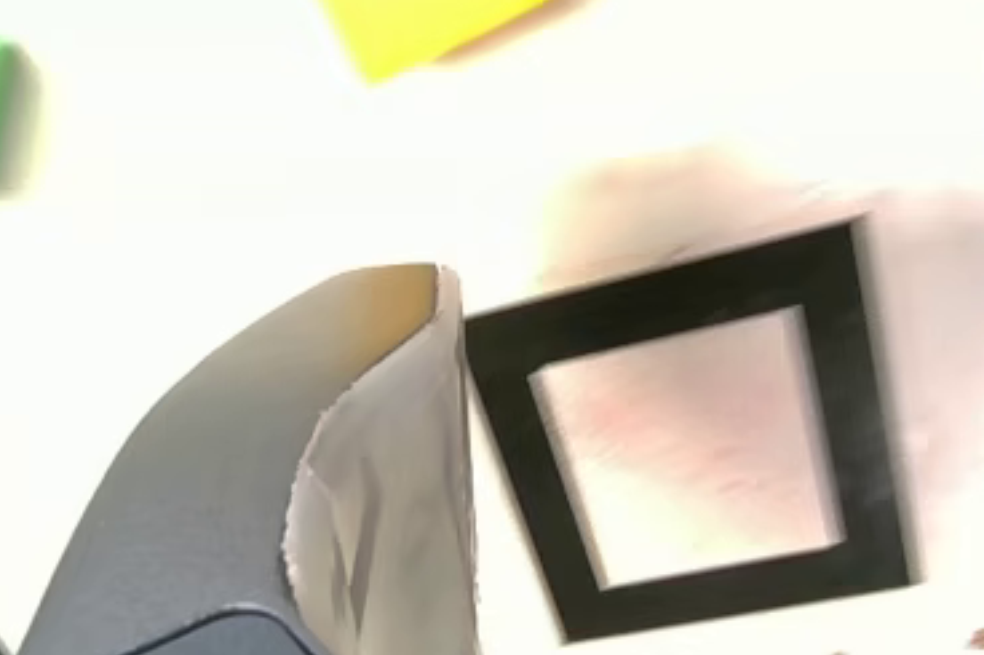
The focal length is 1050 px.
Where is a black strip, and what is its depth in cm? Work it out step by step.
Position in the image: (811, 271)
Edge pixels: (503, 467), (883, 403)
Size in pixels = sqrt((883 - 503)^2 + (467 - 403)^2) = 385 px
Real size ≈ 9.4 cm
Distance = focal length * real size / size in pixels = 1050 * 9.4 / 385 = 25.6 cm
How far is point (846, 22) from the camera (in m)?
0.209
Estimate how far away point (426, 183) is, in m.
0.237
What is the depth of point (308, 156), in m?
0.237
